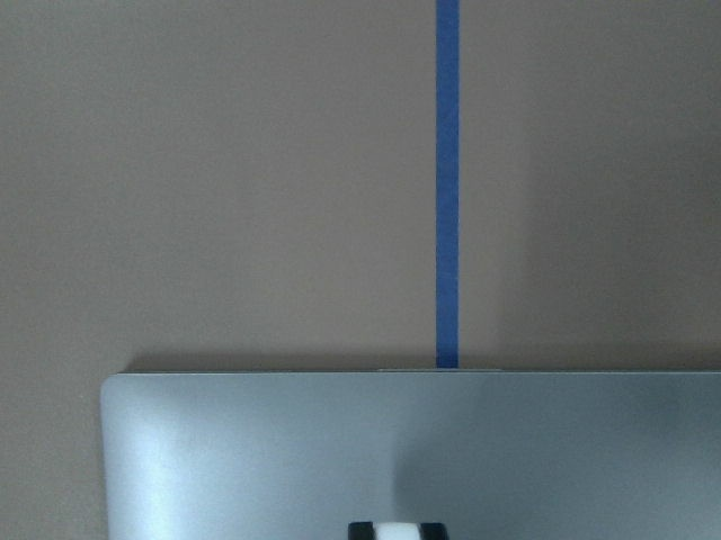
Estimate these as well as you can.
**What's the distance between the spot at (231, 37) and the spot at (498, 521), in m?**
0.242 m.

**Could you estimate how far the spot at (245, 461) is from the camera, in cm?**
23.5 cm.

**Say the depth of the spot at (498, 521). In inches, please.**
9.0 in.

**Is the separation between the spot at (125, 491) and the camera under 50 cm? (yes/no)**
Yes.

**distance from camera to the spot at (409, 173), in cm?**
23.0 cm.

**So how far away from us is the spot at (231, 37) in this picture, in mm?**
230 mm.

